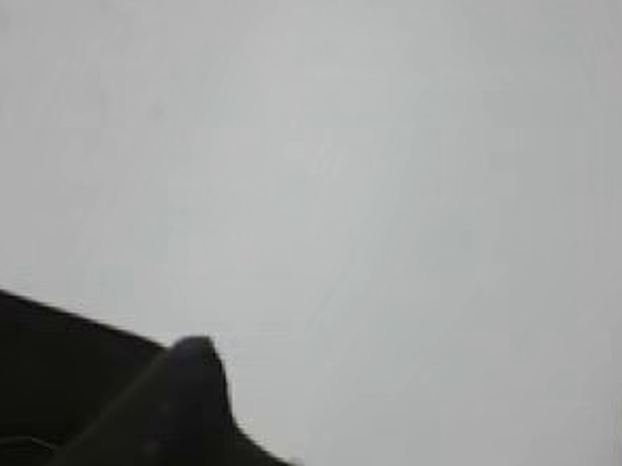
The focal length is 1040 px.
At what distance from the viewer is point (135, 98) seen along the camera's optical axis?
39.6 cm

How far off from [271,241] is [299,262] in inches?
0.50

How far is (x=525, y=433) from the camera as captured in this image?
0.350m

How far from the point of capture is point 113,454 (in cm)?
9.3

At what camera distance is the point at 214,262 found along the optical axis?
0.379 metres

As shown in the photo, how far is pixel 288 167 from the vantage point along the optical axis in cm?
38.1

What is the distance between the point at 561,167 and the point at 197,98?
0.446 ft

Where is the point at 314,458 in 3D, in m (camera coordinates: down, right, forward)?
(0.076, 0.002, 0.360)

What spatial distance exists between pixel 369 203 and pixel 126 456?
28.5 cm

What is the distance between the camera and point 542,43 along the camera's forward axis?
374 mm

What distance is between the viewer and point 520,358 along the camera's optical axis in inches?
13.96

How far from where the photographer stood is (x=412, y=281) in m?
0.366

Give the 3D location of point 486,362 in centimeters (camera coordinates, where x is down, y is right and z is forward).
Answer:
(4.5, 6.0, 35.6)

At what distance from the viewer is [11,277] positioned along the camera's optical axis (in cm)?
39.2

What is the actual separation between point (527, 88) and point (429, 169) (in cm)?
4.7

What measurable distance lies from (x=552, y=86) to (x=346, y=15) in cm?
8.1

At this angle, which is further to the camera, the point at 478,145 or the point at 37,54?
the point at 37,54

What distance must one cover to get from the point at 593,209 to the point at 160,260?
6.09 inches

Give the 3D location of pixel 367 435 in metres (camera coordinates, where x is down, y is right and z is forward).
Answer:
(0.069, 0.019, 0.359)
